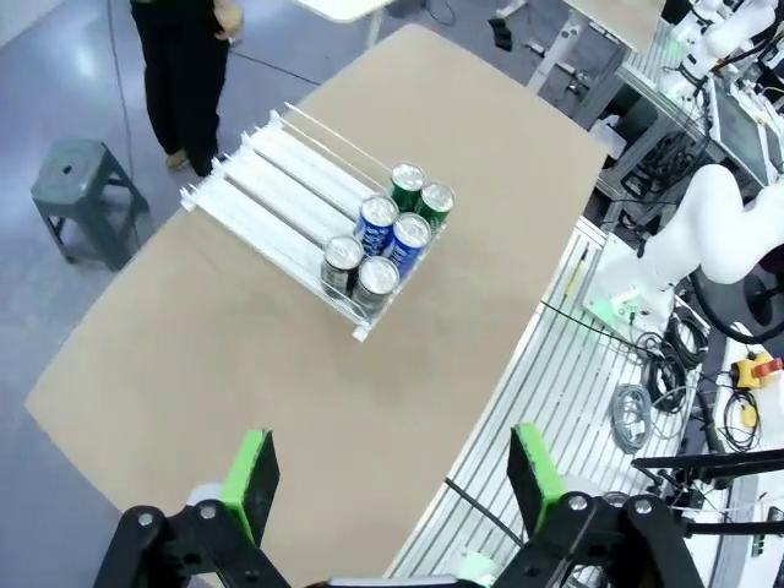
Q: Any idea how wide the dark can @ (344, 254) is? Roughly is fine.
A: 5 cm
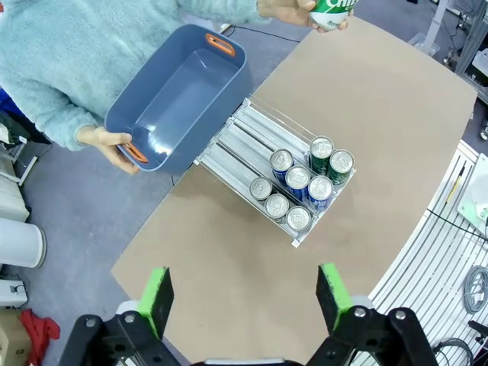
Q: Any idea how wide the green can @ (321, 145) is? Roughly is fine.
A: 4 cm
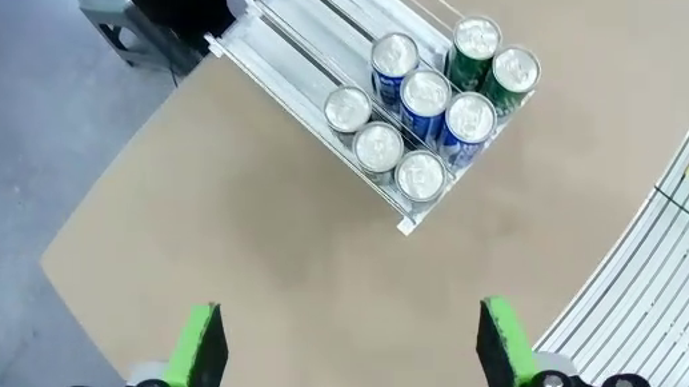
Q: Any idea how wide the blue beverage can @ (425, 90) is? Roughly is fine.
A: 4 cm
